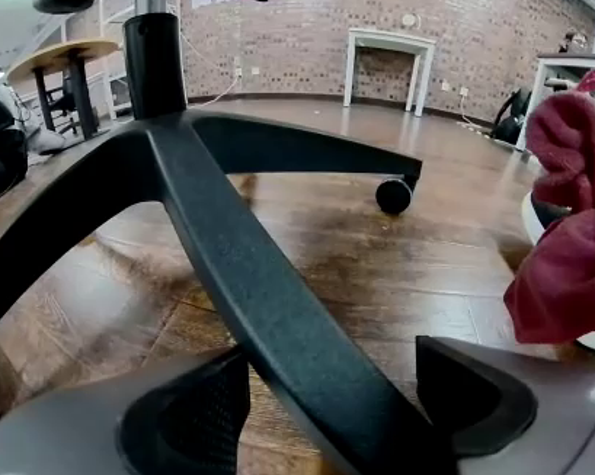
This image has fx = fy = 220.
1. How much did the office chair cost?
Can't tell from the photo.
2. Tell me which of pixel 266,76 and pixel 426,247 sits nearer to the lens.
That would be pixel 426,247.
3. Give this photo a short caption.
Under an office chair indoors
4. closer to camera: pixel 364,339 or the castor located at 394,196?
It's pixel 364,339.
5. What's the distance from my viewpoint to pixel 365,265? Answer in mm.
Roughly 261 millimetres from the viewpoint.
6. What's the z-distance of pixel 153,352 from the camera? Answer in mm.
Depth: 180 millimetres.
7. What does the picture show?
A low, wide-angle view of a black swivel chair base on a shiny wood-look floor, with dark red cloth at the right, and tables and a brick-patterned wall behind.
